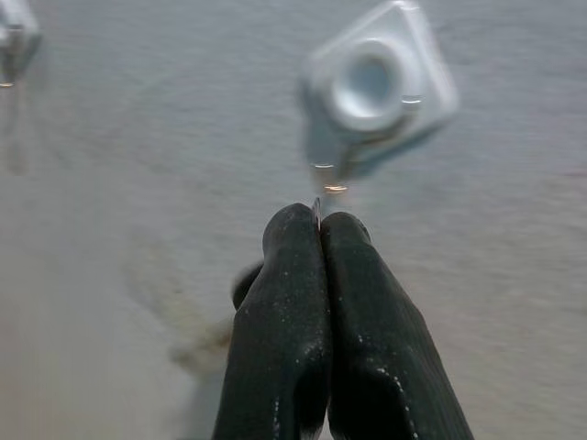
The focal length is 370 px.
The range from the camera to the hook at [381, 78] is 4.7 in.
Checking pixel [536, 351] against pixel [546, 70], the farther from the camera turns out to be pixel [536, 351].
Of pixel [220, 126] and pixel [41, 151], the lower depth value goes to pixel [220, 126].
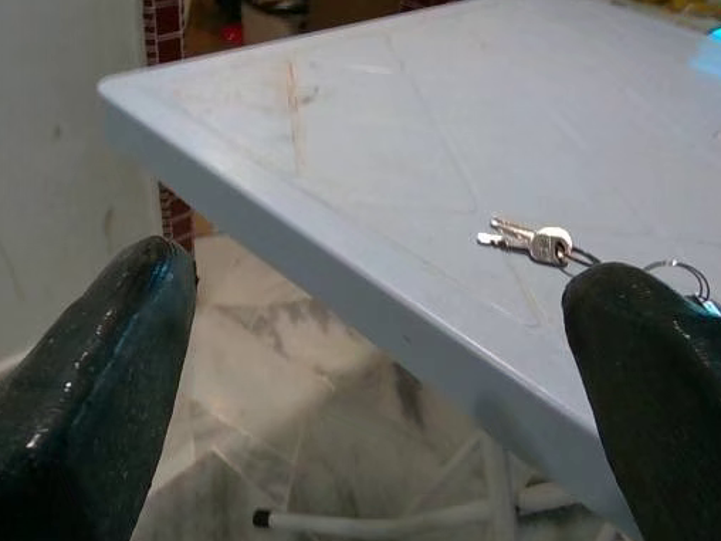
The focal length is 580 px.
The range from the camera to the silver keys at [528, 240] is 12.8 in.
Checking pixel [75, 398] against pixel [30, 293], the farther from the camera turns out to be pixel [30, 293].
Of pixel [649, 181] and pixel [636, 100], the lower depth value goes to pixel [649, 181].
